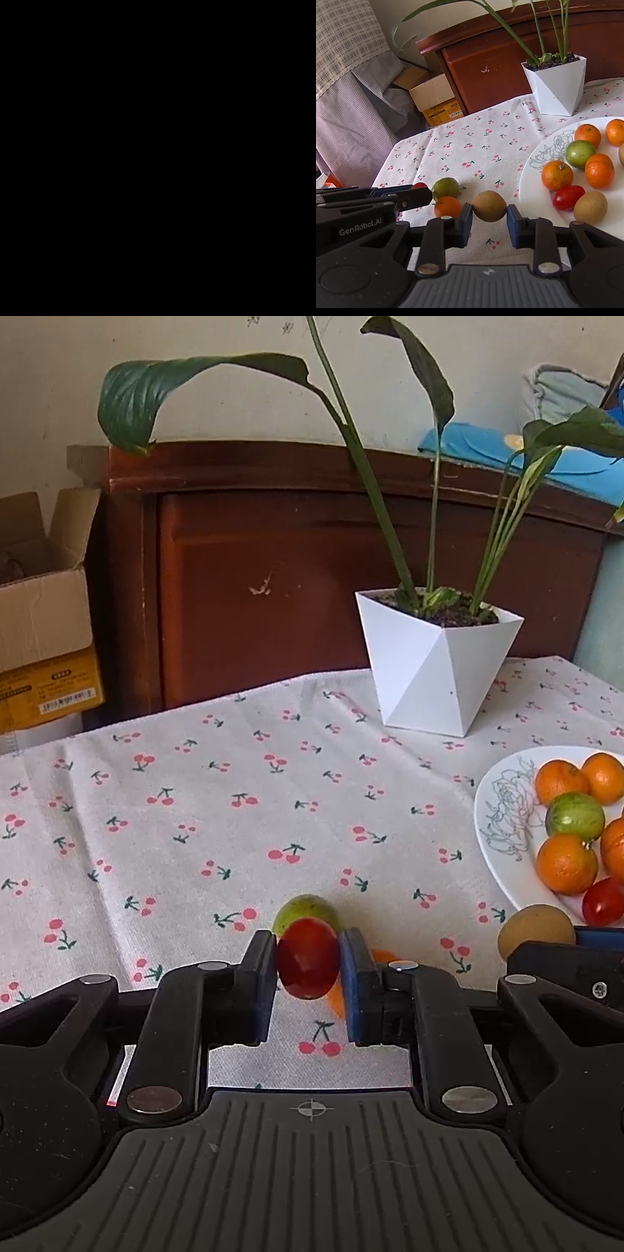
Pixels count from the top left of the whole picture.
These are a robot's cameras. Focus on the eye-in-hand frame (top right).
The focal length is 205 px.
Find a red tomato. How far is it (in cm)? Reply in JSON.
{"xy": [569, 197], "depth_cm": 16.4}
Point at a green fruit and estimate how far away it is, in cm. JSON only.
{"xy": [445, 189], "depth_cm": 22.2}
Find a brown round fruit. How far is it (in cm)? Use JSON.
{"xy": [489, 206], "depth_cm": 13.9}
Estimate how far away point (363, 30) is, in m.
0.385
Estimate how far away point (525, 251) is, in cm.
16.1
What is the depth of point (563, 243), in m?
0.086
